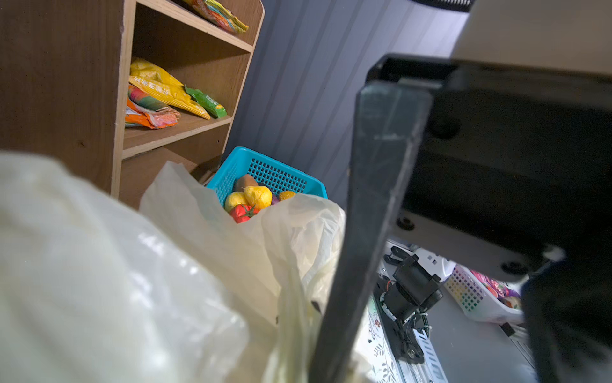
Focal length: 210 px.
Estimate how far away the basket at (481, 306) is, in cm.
61.7
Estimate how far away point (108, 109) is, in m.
0.22
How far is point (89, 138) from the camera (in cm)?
23.0
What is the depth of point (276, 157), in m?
0.66
